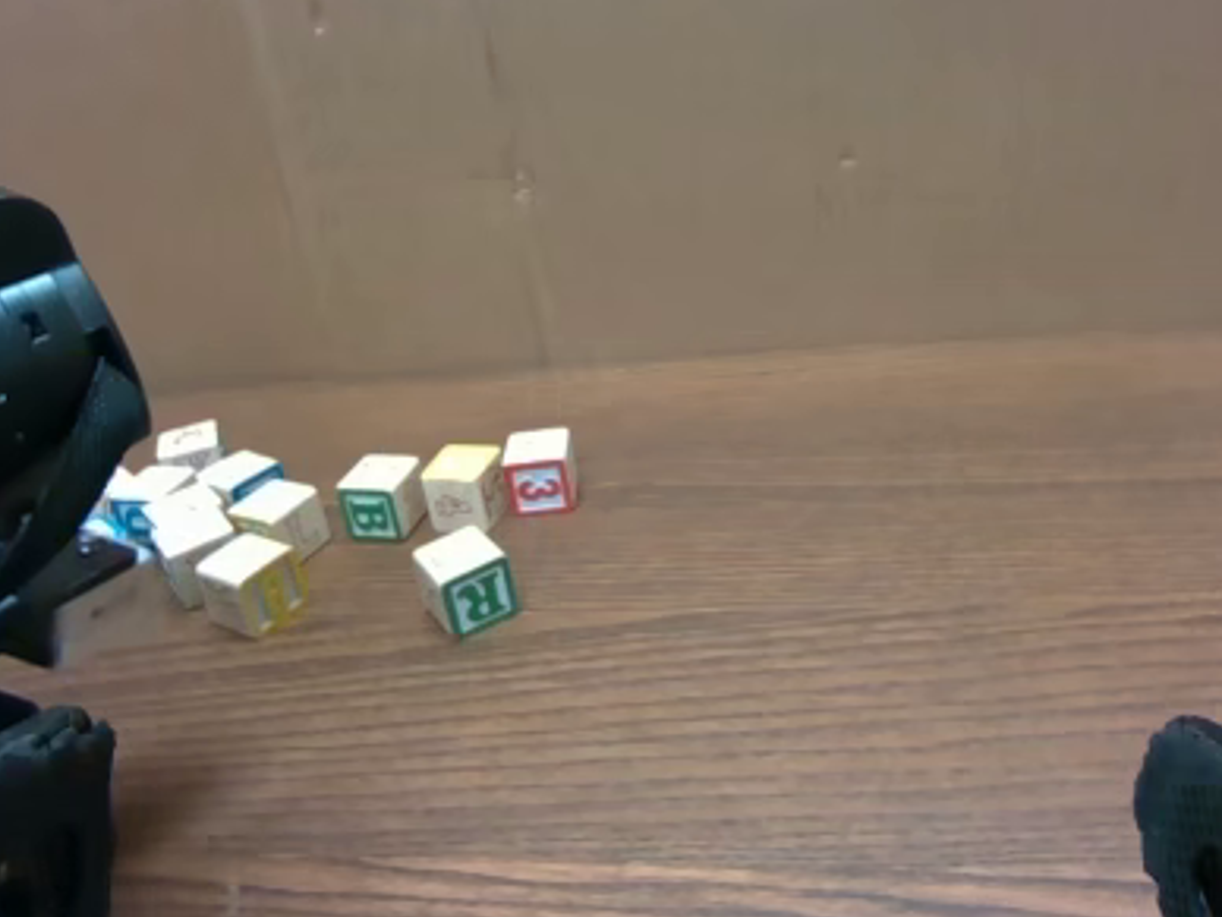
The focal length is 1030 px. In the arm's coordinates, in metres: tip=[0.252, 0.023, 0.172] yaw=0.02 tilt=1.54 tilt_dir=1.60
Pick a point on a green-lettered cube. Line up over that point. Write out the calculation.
Green-lettered cube: at (461, 562)
Spot straight below the gripper: below the picture
Error right in the picture ≈ -0.100 m
Error up in the picture ≈ 0.266 m
Picture right, in the arm's axes = (cos(yaw), sin(yaw)) = (cos(0.02), sin(0.02)) = (1.000, 0.020)
Picture up, in the arm's axes = (-sin(yaw), cos(yaw)) = (-0.020, 1.000)
Move = error right × picture right + error up × picture up = -0.100 × (1.000, 0.020) + 0.266 × (-0.020, 1.000) = (-0.105, 0.264) m
Target = tip + move = (0.252, 0.023) + (-0.105, 0.264) = (0.147, 0.287) m
Length of the move = √((-0.105)² + 0.264²) = 0.284 m
Lined up already (within 0.02 m)? 0.284 ≥ 0.02, so no
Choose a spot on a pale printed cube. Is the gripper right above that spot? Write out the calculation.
Pale printed cube: at (379, 486)
Spot straight below the gripper: below the picture
Error right in the picture ≈ -0.152 m
Error up in the picture ≈ 0.337 m
Picture right, in the arm's axes = (cos(yaw), sin(yaw)) = (cos(0.02), sin(0.02)) = (1.000, 0.020)
Picture up, in the arm's axes = (-sin(yaw), cos(yaw)) = (-0.020, 1.000)
Move = error right × picture right + error up × picture up = -0.152 × (1.000, 0.020) + 0.337 × (-0.020, 1.000) = (-0.159, 0.334) m
Target = tip + move = (0.252, 0.023) + (-0.159, 0.334) = (0.093, 0.357) m
Length of the move = √((-0.159)² + 0.334²) = 0.370 m
Lined up (within 0.02 m)? 0.370 ≥ 0.02, so no
